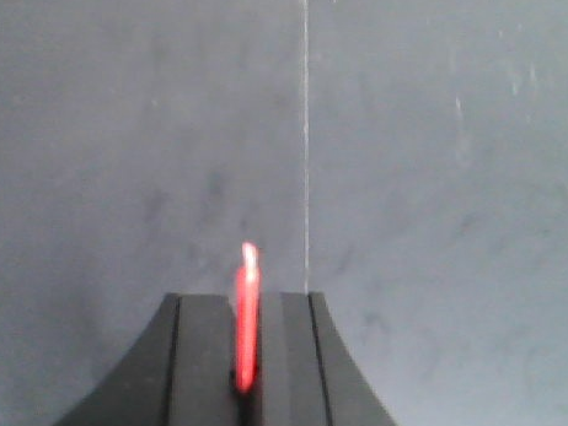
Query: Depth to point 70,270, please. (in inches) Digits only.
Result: 7.9
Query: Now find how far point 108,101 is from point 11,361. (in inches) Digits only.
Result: 3.8
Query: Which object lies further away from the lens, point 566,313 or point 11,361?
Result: point 566,313
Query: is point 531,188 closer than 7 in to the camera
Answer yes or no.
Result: no
